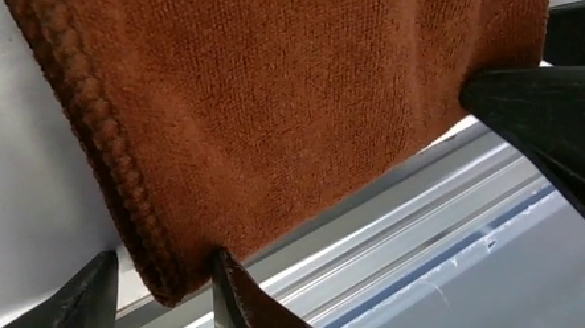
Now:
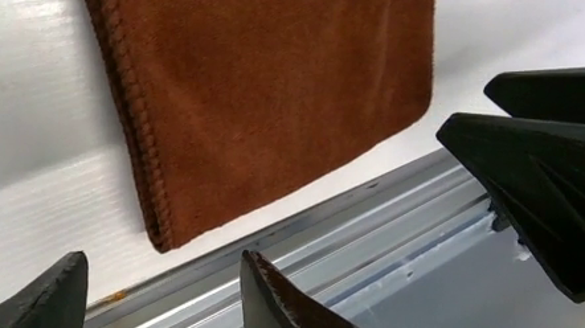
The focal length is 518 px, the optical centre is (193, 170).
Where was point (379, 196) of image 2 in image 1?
[462, 155]
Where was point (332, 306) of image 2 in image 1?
[396, 293]
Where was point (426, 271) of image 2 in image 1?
[511, 237]
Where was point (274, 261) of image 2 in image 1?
[321, 251]
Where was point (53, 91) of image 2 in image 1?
out of view
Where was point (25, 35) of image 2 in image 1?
out of view
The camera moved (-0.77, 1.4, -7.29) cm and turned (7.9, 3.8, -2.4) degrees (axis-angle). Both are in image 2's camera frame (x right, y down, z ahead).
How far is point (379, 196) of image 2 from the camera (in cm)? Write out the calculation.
Match in image 1: (462, 155)
Lens distortion: small
Corrected for the turn = (462, 155) rotated by (-7.9, -3.8, 2.4) degrees = (420, 236)
Disparity in x = 420 - 379 = 41 px
Pixels from centre = 420 - 193 = 227 px
Depth = (focal length · move right - pixels from centre · move ahead) / disparity = (518 · (-0.77) - 227 · (-7.29)) / 41 = (-398.86 - (-1654.83)) / 41 = 1255.97 / 41 = 30.6 cm
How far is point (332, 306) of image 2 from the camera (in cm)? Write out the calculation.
Match in image 1: (396, 293)
Lens distortion: small
Corrected for the turn = (396, 293) rotated by (-7.9, -3.8, 2.4) degrees = (358, 376)
Disparity in y = 376 - 306 = 70 px
Pixels from centre = 376 - 170 = 206 px
Depth = (focal length · move down - pixels from centre · move ahead) / disparity = (518 · 1.4 - 206 · (-7.29)) / 70 = (725.2 - (-1501.74)) / 70 = 2226.94 / 70 = 31.8 cm
